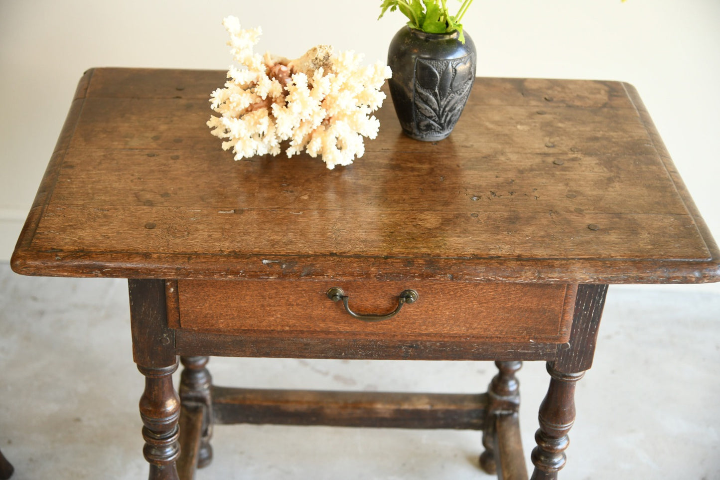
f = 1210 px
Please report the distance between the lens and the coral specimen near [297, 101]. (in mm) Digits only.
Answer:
1412
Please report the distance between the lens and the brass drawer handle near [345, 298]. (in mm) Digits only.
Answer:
1364
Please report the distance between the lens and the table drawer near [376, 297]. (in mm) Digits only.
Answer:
1373
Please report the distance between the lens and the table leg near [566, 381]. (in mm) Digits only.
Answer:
1457
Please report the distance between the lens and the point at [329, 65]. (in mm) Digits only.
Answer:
1443
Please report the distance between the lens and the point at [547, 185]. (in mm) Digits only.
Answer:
1451
